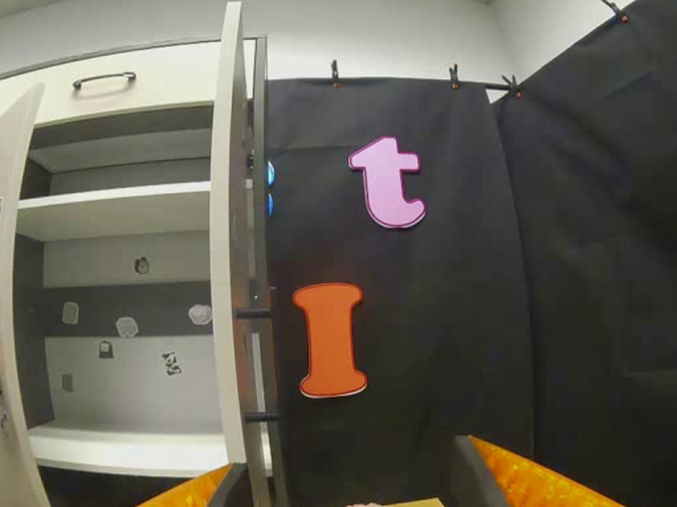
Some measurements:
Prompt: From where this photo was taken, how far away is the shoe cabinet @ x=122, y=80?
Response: approx. 56.5 cm

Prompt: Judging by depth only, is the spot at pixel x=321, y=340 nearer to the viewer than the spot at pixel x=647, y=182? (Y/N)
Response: N

